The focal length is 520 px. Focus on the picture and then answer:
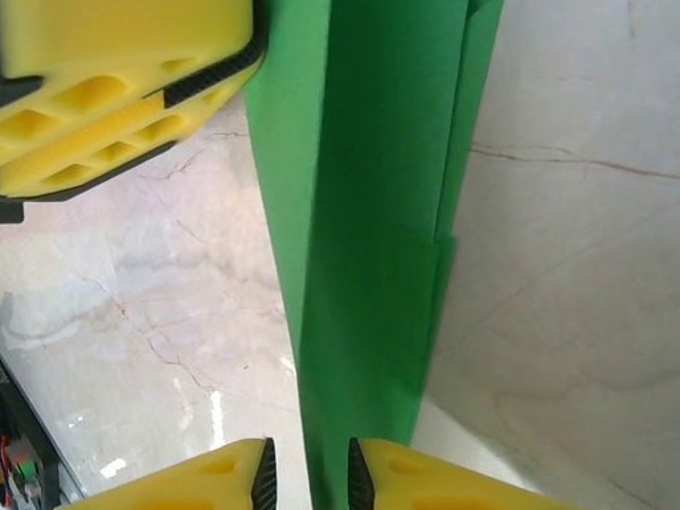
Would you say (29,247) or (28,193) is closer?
(28,193)

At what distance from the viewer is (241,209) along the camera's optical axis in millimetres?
134

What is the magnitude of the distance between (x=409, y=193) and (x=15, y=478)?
0.415m

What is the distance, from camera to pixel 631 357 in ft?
0.258

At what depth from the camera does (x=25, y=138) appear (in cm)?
8.2

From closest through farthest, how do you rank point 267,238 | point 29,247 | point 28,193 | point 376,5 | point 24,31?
point 24,31
point 376,5
point 28,193
point 267,238
point 29,247

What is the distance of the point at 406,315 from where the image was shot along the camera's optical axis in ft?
0.329

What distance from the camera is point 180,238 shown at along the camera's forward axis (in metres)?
0.157

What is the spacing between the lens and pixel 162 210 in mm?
161

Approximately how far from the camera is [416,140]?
9.1 centimetres

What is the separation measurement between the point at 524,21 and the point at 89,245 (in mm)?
185

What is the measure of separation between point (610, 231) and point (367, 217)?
1.61 inches

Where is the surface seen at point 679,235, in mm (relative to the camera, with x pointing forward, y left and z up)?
(72, -45, 2)

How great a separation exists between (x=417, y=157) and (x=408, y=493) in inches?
2.13

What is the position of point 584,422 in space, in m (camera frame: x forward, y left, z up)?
(0.086, -0.039, -0.027)

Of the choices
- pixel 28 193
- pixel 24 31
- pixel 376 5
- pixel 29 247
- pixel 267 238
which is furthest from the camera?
pixel 29 247

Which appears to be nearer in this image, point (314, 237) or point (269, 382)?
point (314, 237)

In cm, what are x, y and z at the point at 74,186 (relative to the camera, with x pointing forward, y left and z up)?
(11.6, 6.2, 1.6)

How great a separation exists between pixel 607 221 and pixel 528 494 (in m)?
0.040

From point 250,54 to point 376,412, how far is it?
7.4 cm

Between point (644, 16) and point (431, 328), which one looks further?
point (431, 328)

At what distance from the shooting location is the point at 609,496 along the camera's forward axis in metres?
0.085

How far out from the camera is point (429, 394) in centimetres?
10.5
